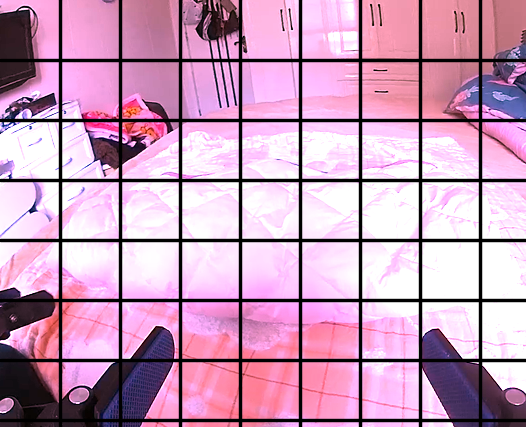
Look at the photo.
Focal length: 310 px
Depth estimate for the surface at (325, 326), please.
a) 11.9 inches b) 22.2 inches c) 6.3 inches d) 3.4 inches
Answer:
a
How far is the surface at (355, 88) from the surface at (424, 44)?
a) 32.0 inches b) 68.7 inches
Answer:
a
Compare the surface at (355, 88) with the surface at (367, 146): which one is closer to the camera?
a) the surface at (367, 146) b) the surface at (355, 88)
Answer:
a
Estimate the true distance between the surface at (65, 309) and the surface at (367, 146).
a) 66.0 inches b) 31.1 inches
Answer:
b
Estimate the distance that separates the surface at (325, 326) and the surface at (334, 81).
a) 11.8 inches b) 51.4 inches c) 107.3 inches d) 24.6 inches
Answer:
c
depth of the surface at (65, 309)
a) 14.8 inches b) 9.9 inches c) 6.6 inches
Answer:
a
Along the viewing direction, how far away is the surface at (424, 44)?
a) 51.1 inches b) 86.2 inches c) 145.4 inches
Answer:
b
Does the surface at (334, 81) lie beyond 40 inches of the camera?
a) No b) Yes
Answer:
b
